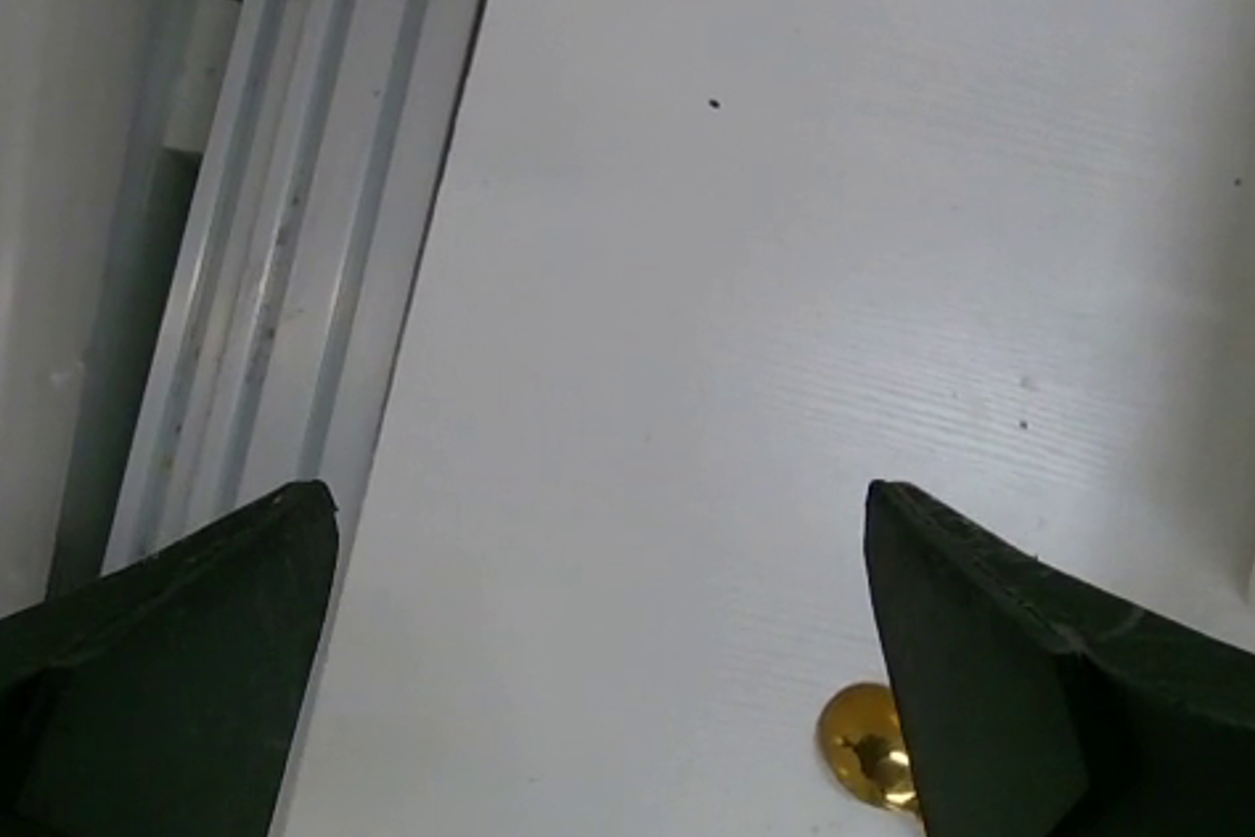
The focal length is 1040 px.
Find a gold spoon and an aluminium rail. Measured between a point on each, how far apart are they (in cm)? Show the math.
Gold spoon: at (864, 742), depth ≈ 39.9 cm
Aluminium rail: at (308, 139), depth ≈ 43.8 cm
Difference across the image ≈ 33.2 cm
Depth difference = 43.8 - 39.9 = 3.9 cm
Straight-line distance = sqrt(difference across the image^2 + depth difference^2) = sqrt(33.2^2 + 3.9^2) = 33.4 cm
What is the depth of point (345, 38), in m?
0.44
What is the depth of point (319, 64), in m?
0.44
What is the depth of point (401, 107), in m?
0.44
